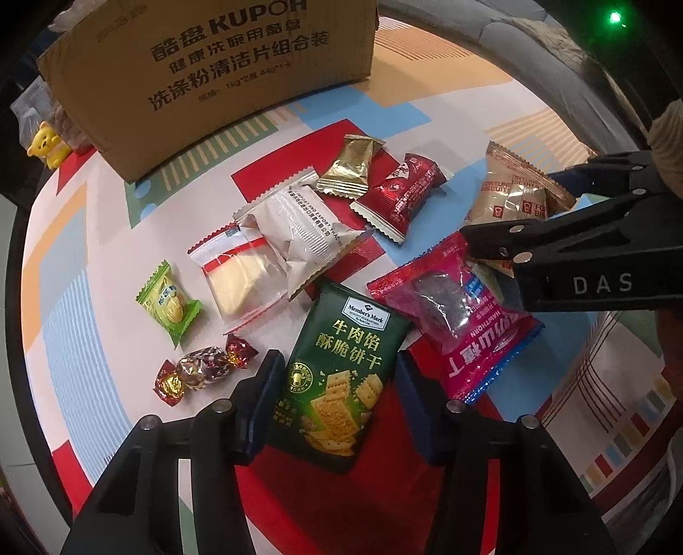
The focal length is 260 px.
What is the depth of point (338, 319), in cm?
11.5
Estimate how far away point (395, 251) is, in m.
0.14
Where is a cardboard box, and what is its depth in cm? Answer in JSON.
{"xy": [164, 100], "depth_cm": 10.9}
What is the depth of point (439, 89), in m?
0.18
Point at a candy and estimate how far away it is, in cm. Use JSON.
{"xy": [389, 205], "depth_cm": 12.9}
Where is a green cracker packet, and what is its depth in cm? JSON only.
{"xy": [340, 366], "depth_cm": 11.0}
